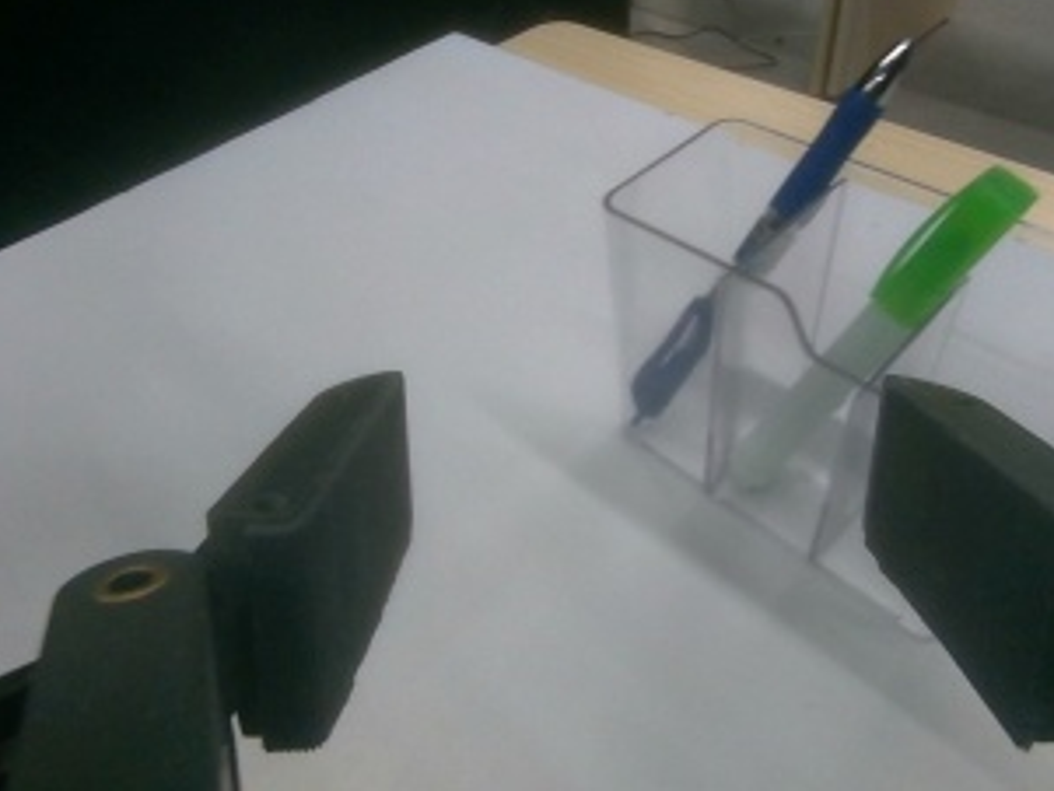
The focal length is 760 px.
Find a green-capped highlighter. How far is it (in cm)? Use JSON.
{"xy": [975, 218], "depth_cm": 18.1}
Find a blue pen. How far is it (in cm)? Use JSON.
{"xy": [667, 369], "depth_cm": 23.8}
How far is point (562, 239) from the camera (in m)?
0.37
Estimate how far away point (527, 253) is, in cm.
36.3
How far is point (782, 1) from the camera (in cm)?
214.3
